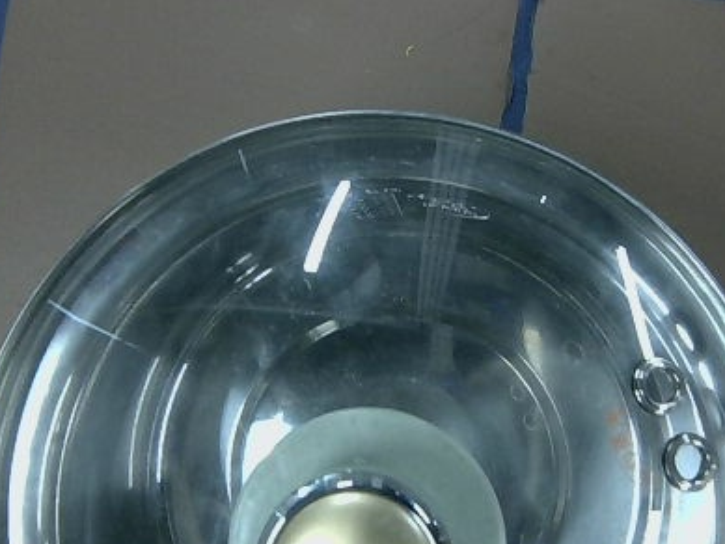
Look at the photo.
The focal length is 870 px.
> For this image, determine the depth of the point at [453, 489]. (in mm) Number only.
212
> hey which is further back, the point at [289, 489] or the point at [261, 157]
point at [261, 157]
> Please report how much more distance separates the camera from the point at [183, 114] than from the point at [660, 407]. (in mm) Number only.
148
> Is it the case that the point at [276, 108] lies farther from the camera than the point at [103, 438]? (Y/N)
Y
